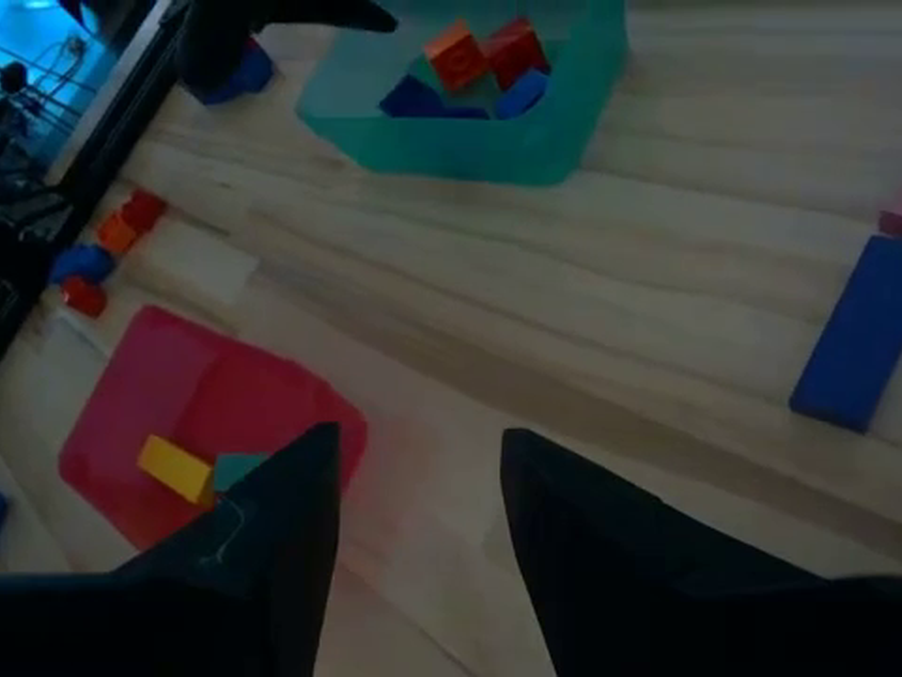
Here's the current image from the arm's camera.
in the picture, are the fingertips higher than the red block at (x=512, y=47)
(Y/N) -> N
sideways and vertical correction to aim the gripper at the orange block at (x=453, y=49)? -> Right 43 mm, up 96 mm
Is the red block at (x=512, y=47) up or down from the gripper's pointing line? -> Up
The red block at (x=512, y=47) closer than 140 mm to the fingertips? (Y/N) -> N
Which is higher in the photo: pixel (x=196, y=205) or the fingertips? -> Pixel (x=196, y=205)
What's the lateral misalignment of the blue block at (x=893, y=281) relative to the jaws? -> Right 192 mm
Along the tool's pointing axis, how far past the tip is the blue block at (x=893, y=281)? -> 133 mm
